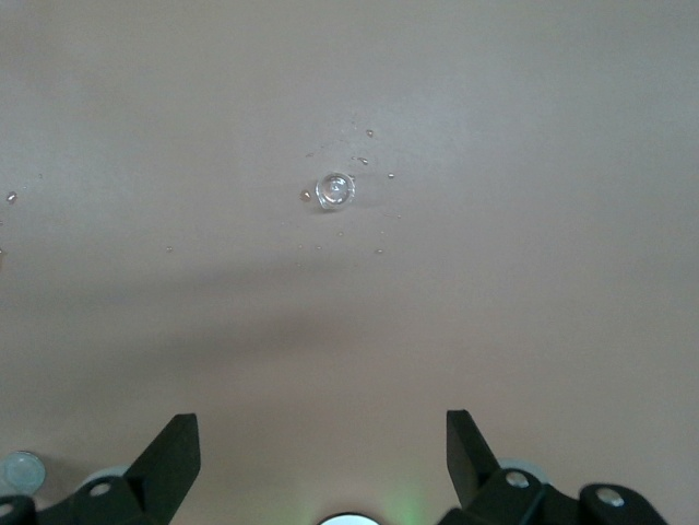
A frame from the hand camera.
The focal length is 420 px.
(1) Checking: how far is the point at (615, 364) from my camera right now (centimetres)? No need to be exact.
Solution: 67 cm
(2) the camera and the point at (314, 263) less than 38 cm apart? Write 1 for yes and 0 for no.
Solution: 0
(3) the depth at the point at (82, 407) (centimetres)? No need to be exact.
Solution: 66 cm
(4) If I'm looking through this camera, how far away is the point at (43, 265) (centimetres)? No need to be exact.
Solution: 62 cm
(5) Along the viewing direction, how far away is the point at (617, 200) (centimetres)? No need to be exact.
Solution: 62 cm
